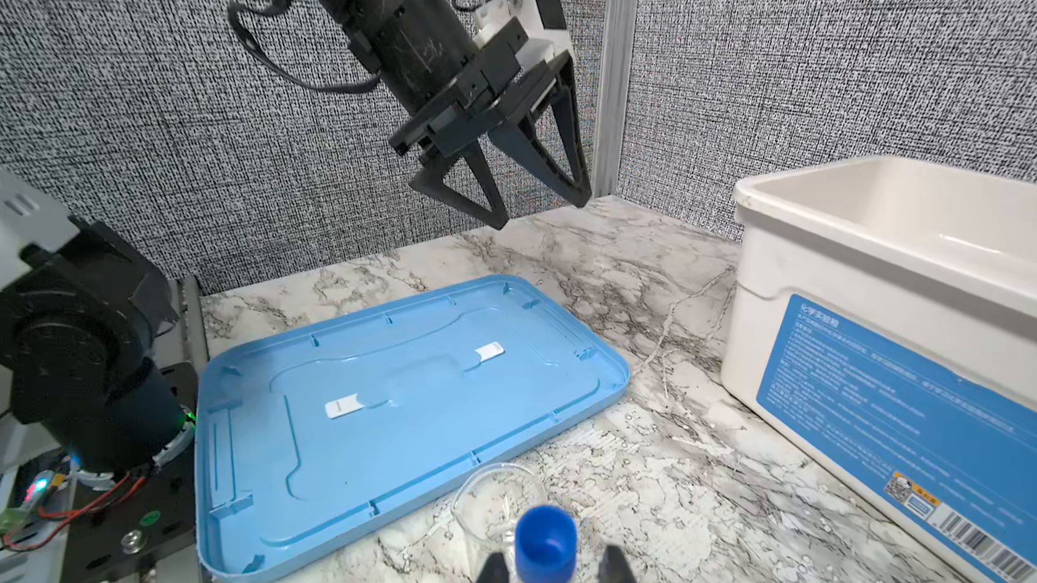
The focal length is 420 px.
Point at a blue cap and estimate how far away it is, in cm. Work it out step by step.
Position in the image: (544, 540)
Endpoints: (515, 548), (575, 548)
Size in the image = 575 − 515 = 60 px
Real size ≈ 1.4 cm
Distance = focal length × real size ÷ size in the image = 420 × 1.4 ÷ 60 = 9.8 cm
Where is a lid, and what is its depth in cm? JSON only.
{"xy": [353, 415], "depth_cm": 34.8}
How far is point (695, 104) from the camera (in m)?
0.722
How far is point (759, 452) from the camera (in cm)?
33.3
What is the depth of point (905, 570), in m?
0.262
